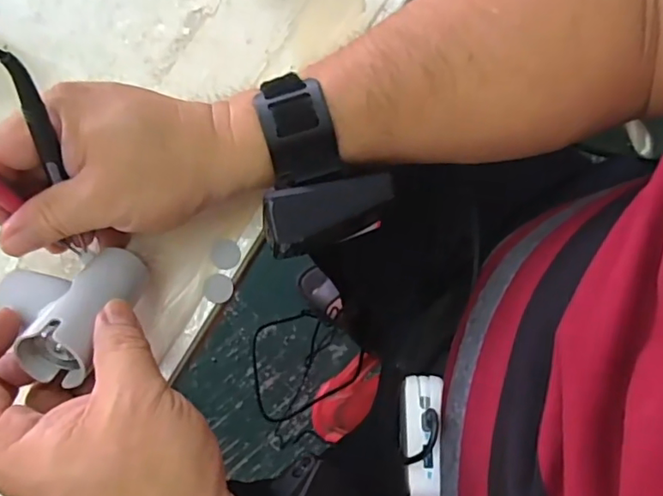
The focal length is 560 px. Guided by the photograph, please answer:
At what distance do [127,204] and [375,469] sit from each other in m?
0.325

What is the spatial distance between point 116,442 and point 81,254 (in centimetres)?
14.9

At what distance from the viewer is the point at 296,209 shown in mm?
288

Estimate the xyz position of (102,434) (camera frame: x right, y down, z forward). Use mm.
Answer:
(-90, 74, 215)

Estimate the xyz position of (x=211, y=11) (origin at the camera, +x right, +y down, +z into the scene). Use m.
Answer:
(-0.080, -0.156, 0.378)

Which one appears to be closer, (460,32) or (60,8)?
(460,32)

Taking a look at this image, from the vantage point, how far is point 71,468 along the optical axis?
0.680ft

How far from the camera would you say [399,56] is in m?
0.282

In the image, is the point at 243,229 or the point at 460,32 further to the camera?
the point at 243,229

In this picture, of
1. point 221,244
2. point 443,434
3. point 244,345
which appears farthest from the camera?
point 244,345

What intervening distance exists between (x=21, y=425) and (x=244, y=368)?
848 millimetres

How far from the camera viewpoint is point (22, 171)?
28.0cm

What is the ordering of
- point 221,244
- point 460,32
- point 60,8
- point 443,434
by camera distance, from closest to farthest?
point 460,32
point 443,434
point 221,244
point 60,8

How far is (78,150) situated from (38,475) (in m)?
0.146

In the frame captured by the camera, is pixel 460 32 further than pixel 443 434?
No

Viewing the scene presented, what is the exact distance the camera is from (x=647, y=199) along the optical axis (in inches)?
9.95

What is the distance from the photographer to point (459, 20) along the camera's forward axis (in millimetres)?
281

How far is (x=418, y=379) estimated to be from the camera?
340 millimetres

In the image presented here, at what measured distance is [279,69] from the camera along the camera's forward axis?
1.226 ft

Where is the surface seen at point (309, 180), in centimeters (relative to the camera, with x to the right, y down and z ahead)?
(-1.2, -3.5, 29.4)

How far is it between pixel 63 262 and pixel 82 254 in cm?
1.6

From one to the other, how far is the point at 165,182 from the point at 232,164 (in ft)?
0.115

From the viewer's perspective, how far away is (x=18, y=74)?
0.236m
